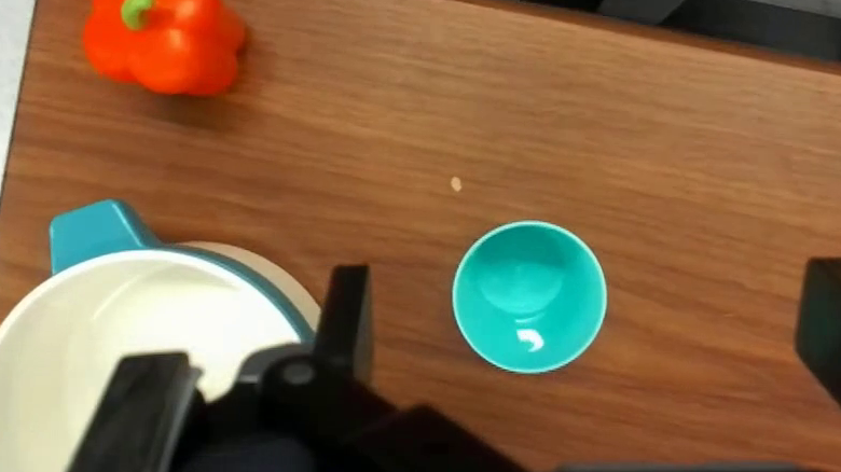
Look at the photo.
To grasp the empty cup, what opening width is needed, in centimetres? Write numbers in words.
six centimetres

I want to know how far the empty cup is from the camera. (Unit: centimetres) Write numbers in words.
thirty-two centimetres

